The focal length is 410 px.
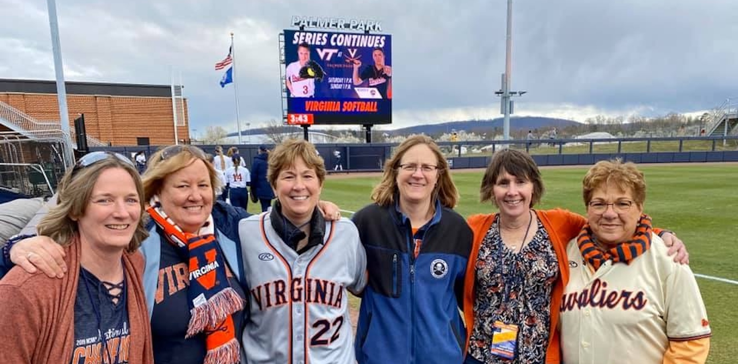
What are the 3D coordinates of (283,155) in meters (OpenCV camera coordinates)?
(-0.48, -0.15, 2.29)

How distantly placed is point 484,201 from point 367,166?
26.7m

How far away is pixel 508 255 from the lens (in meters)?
2.38

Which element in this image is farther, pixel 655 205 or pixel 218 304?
pixel 655 205

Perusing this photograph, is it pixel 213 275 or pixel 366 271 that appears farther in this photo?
pixel 366 271

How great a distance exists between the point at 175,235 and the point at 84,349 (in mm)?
626

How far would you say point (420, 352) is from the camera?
2.26m

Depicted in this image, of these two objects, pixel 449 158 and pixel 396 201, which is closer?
pixel 396 201

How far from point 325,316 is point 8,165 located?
10831 millimetres

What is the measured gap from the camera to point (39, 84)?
3716 cm

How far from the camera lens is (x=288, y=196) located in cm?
227

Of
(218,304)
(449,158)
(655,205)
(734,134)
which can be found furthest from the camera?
(734,134)

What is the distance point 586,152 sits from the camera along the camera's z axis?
35.0m

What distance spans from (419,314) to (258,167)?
822cm

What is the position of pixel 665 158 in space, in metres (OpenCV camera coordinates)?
(22.56, -1.75, 31.39)

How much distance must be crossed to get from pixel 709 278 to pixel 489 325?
5.13 metres

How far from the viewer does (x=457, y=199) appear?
2.71 m

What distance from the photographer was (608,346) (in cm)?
206

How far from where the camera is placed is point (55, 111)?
124 ft

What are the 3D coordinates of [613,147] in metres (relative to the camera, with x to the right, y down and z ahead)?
(23.75, -3.34, 40.16)

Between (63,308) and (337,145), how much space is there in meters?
27.5

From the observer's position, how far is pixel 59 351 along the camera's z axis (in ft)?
4.84

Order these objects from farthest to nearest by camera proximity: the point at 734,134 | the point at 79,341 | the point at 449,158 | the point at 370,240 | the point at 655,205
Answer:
the point at 734,134 → the point at 449,158 → the point at 655,205 → the point at 370,240 → the point at 79,341
